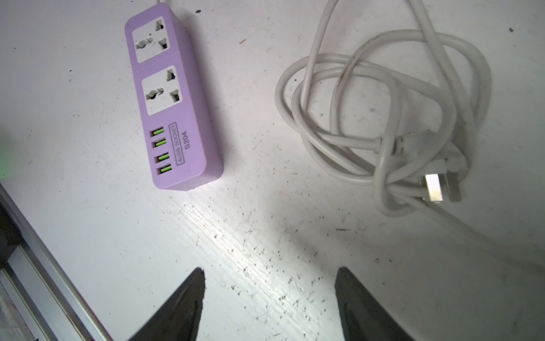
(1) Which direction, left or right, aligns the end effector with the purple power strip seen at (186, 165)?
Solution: left
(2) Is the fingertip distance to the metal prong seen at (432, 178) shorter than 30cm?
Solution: yes
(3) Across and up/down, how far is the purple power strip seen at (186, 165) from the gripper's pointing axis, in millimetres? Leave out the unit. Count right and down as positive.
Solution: -66, -21
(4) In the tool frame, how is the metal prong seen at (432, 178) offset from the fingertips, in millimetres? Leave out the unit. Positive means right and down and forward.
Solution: 108, -25, 47
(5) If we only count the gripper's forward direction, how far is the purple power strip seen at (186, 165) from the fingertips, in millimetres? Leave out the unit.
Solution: 76
